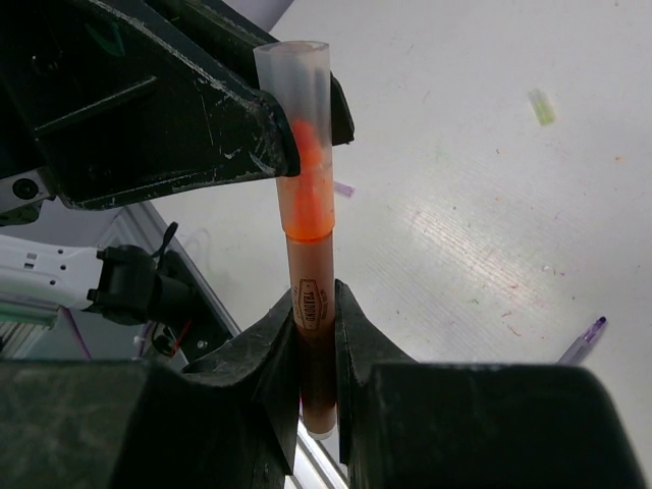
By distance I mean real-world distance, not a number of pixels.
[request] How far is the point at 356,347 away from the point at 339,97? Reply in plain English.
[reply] The direct distance between the point at 356,347 and the point at 339,97 works out to 0.053 metres.
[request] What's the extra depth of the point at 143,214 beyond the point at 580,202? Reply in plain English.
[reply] Relative to the camera, the point at 143,214 is deeper than the point at 580,202 by 0.350 metres.
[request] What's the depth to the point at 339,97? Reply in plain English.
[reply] Measured from the camera, the point at 339,97 is 0.081 metres away.
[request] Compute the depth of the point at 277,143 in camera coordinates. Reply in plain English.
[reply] The distance between the lens and the point at 277,143 is 0.073 metres.
